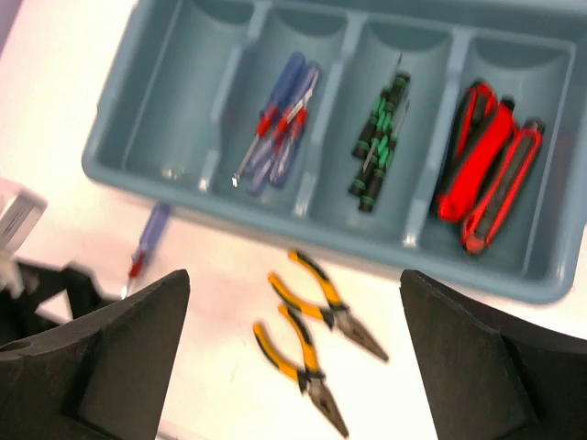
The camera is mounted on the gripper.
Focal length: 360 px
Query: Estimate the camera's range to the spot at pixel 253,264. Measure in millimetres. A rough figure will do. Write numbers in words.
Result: Four hundred forty-seven millimetres.
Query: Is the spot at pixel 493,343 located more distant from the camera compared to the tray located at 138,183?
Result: Nope.
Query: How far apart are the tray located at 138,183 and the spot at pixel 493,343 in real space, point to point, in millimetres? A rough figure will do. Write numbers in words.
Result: Three hundred eighty-four millimetres.
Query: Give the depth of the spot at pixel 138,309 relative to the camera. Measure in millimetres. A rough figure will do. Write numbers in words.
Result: One hundred three millimetres.
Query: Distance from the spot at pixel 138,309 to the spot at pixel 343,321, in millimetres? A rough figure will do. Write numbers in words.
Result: Three hundred thirty-three millimetres.
